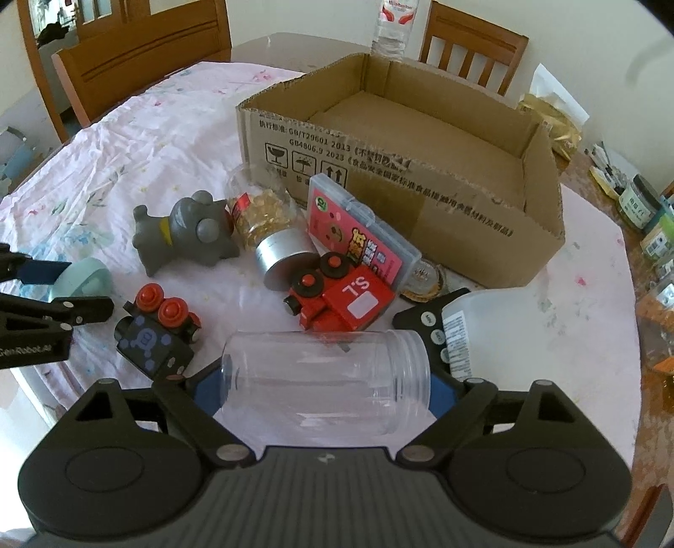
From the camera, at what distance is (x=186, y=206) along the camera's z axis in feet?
0.624

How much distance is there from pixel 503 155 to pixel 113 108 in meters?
0.574

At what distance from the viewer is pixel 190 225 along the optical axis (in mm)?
189

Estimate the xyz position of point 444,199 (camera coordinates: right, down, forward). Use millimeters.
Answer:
(74, -58, 183)

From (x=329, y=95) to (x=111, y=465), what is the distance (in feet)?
1.223

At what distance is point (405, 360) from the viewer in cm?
11.7

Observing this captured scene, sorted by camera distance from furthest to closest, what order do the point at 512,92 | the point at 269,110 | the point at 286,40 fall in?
the point at 512,92 > the point at 286,40 > the point at 269,110

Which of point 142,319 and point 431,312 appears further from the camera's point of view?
point 431,312

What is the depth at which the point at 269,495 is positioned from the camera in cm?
4.4

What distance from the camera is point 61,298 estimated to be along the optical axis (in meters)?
0.135

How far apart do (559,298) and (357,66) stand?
0.353 metres

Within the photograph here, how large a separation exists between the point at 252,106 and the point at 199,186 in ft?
0.292

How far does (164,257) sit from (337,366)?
0.155 meters

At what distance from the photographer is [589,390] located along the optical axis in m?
0.188

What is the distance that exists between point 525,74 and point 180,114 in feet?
4.081

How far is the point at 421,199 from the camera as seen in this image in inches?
7.57

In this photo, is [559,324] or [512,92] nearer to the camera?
[559,324]

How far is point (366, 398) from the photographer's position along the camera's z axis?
0.374ft

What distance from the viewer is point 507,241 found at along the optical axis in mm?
180

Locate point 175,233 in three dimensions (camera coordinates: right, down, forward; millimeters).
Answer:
(-102, -38, 190)

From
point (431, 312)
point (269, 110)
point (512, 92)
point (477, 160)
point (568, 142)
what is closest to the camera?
point (431, 312)

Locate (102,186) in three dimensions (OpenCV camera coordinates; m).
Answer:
(-0.230, -0.105, 0.246)

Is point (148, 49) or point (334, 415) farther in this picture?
point (148, 49)
